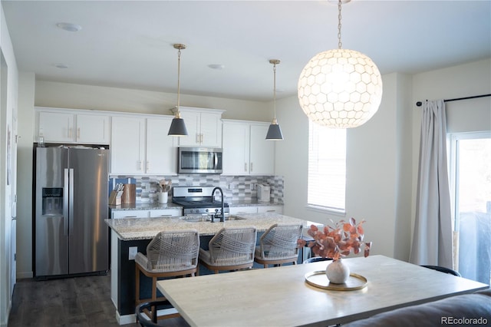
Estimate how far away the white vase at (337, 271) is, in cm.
240.2
